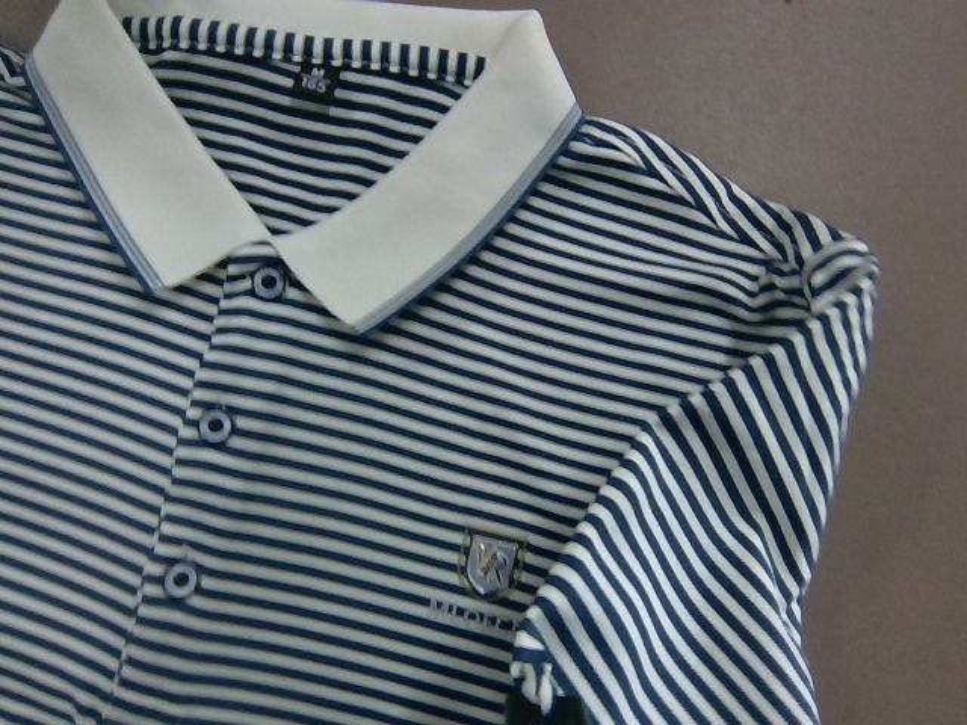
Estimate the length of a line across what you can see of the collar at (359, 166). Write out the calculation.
Real size ≈ 16.1 cm
Edge pixels: (74, 166), (544, 166)
Apparent size = 544 − 74 = 470 px
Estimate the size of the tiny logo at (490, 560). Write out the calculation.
Real size ≈ 2.0 cm
Edge pixels: (482, 599), (496, 535)
Apparent size = √((496 − 482)² + (599 − 535)²) = 66 px
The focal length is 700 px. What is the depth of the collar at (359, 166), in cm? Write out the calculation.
Distance from the camera = focal length × real size ÷ apparent size = 700 × 16.1 ÷ 470 = 24.0 cm
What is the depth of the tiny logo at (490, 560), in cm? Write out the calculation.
Distance from the camera = focal length × real size ÷ apparent size = 700 × 2.0 ÷ 66 = 21.2 cm
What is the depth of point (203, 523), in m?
0.223
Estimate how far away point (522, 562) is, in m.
0.225
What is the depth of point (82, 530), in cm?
22.5
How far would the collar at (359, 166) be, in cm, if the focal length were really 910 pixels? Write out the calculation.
Distance from the camera = focal length × real size ÷ apparent size = 910 × 16.1 ÷ 470 = 31.2 cm
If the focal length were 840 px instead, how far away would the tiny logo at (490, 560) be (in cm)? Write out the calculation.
Distance from the camera = focal length × real size ÷ apparent size = 840 × 2.0 ÷ 66 = 25.5 cm
